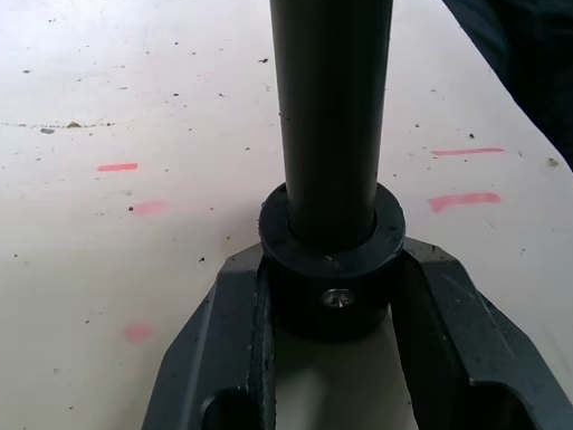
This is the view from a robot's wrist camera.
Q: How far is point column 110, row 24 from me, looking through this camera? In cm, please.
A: Point column 110, row 24 sits about 18.2 centimetres away.
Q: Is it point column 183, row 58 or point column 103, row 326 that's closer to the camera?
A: Point column 103, row 326 is closer.
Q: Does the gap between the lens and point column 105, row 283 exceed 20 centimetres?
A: no
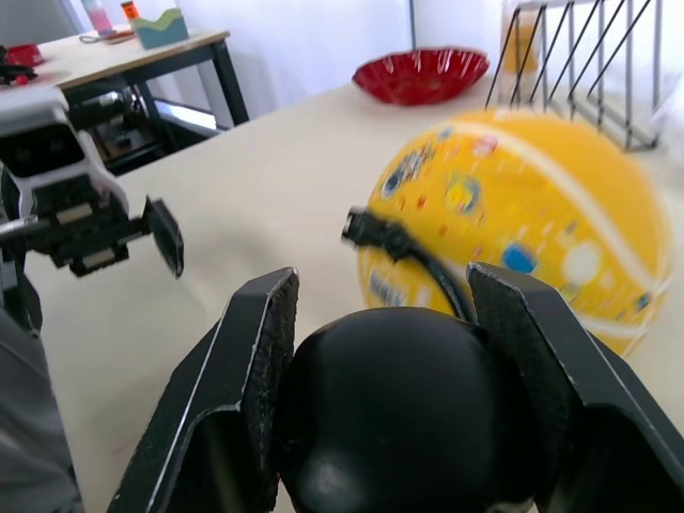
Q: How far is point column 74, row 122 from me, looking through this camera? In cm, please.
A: Point column 74, row 122 sits about 25.0 centimetres away.
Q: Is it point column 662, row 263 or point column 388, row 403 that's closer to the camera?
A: Point column 388, row 403 is closer.
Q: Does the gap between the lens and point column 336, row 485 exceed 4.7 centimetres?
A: yes
